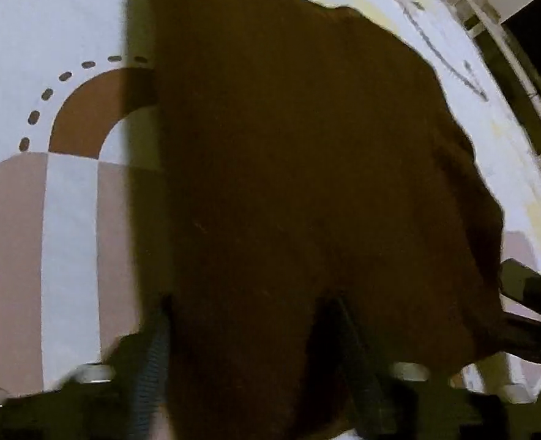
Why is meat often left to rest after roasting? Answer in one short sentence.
Resting helps the meat keep more of its juices when it is cut.
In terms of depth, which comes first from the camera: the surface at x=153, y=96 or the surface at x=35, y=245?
surface at x=35, y=245
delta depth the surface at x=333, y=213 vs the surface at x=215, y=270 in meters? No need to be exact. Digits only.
0.04
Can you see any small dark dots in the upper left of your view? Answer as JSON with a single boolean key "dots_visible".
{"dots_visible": true}
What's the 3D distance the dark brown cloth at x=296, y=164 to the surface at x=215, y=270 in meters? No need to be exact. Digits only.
0.05
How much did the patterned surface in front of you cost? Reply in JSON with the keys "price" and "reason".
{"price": null, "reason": "The price can't be told from the photo."}
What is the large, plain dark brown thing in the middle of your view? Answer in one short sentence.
It is a piece of cloth.
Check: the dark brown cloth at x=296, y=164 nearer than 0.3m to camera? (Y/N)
Y
